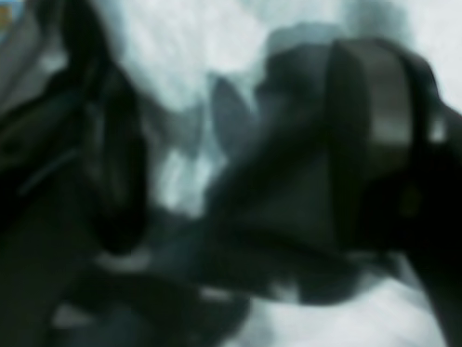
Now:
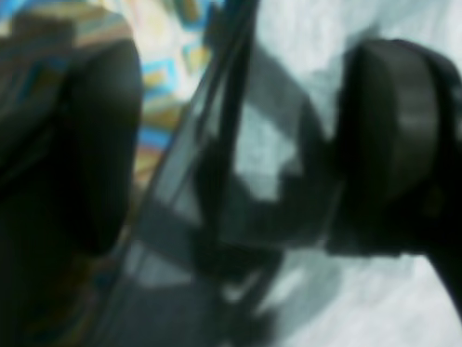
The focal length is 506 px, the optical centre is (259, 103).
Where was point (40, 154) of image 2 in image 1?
on the gripper
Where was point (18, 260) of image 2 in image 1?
on the gripper
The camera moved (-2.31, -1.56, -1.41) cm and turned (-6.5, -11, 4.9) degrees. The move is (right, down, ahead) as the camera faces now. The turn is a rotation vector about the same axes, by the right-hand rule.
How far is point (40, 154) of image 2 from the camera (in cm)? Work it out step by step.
Same point in image 1: it moves with the camera, so can't triangulate
Estimated depth ≈ 8.3 cm
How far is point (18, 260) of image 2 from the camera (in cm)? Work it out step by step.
Same point in image 1: it moves with the camera, so can't triangulate
Estimated depth ≈ 8.0 cm
